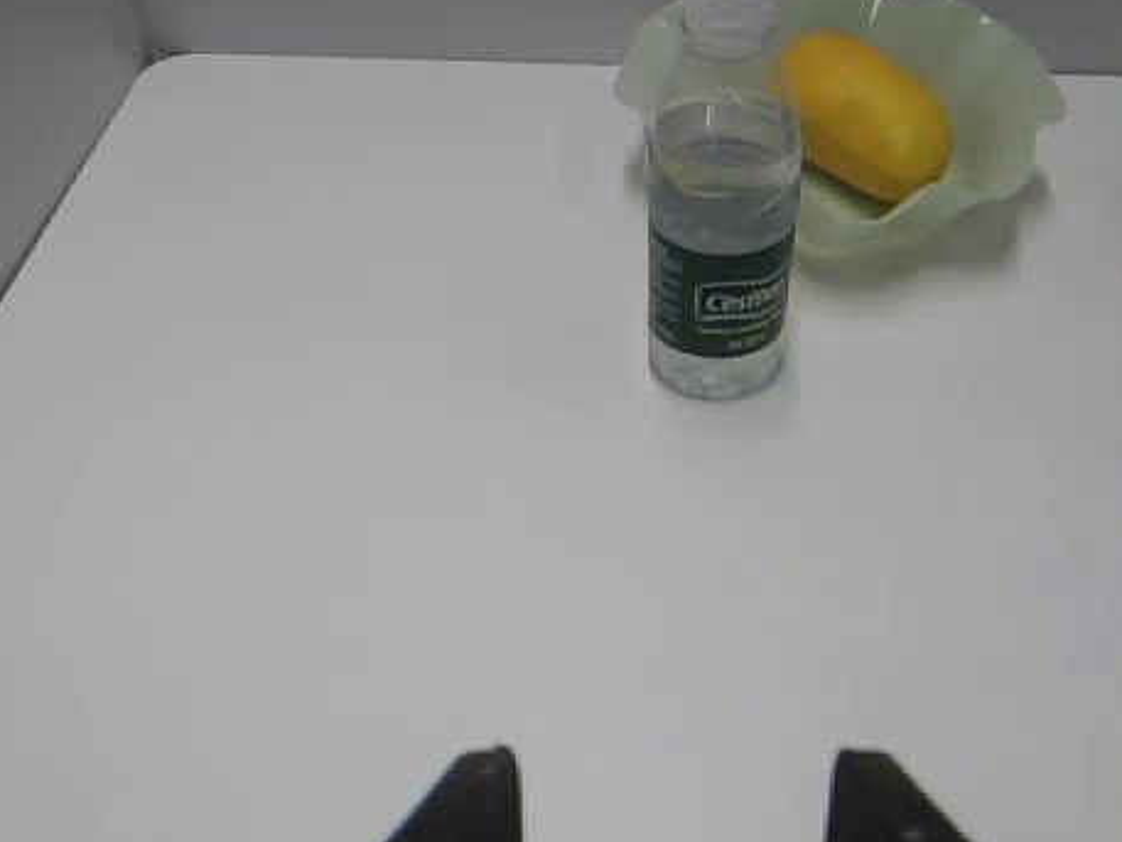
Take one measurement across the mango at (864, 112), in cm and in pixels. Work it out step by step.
Real size ~ 5.9 cm
Edges: (829, 173), (894, 63)
Apparent size = sqrt((894 - 829)**2 + (173 - 63)**2) = 128 px
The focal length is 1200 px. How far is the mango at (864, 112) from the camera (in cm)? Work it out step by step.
Distance from the camera = focal length * real size / apparent size = 1200 * 5.9 / 128 = 55.3 cm
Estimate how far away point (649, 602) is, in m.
0.44
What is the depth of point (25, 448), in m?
0.49
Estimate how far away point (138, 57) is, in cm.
68.6
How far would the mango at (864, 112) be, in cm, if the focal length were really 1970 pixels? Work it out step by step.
Distance from the camera = focal length * real size / apparent size = 1970 * 5.9 / 128 = 90.8 cm
